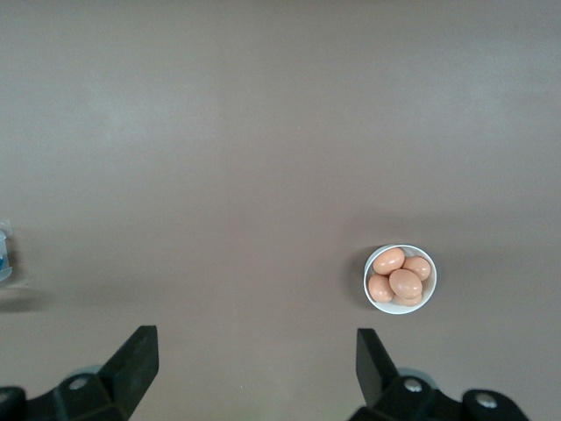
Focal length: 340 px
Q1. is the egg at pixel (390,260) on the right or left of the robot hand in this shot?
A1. Right

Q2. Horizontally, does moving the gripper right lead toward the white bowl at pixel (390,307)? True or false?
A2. True

